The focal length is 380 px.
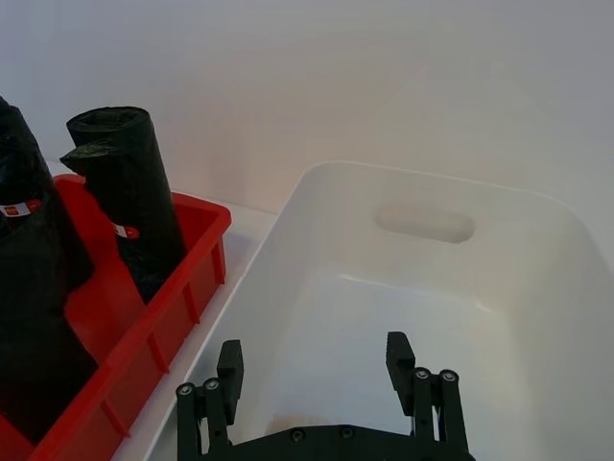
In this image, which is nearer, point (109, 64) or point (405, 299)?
point (405, 299)

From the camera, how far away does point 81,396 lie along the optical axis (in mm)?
191

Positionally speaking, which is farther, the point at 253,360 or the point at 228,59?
the point at 228,59

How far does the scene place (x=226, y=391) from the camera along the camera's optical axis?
143 millimetres

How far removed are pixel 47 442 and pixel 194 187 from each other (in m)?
0.320

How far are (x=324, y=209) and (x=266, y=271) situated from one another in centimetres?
9.5

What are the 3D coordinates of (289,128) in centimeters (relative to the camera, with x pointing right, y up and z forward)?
(-1.6, 9.9, 36.6)

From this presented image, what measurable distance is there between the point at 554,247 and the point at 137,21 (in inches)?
15.73

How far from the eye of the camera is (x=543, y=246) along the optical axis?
0.279 metres

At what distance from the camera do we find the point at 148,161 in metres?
0.235

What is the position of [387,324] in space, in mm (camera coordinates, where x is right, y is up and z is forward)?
(68, -78, 316)

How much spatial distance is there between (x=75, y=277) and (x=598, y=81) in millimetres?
440

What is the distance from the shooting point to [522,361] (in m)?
0.282

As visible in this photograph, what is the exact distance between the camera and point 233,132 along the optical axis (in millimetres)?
388

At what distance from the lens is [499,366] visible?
28.7 cm

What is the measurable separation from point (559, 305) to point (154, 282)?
0.291 m

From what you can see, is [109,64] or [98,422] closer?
[98,422]

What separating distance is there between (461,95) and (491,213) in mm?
97

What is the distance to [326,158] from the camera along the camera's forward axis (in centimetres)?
37.4

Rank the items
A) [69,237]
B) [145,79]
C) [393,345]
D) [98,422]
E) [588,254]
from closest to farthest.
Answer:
[393,345], [98,422], [588,254], [69,237], [145,79]

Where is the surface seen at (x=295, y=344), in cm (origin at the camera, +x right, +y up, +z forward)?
(-0.8, -9.0, 29.9)

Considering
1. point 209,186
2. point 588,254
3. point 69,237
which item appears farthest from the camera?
point 209,186

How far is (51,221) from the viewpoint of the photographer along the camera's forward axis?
0.551 ft
